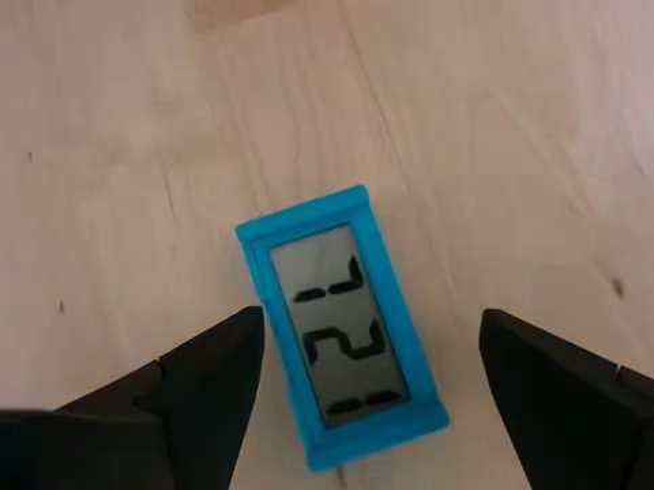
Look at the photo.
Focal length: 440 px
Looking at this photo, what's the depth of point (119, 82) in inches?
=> 5.5
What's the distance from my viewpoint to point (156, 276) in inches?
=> 5.1
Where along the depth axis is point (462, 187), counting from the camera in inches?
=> 5.2
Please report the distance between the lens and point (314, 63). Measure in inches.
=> 5.5
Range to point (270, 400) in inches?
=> 4.8
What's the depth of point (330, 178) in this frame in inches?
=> 5.3
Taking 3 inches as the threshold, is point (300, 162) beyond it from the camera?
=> yes
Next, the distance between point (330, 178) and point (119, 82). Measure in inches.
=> 2.9
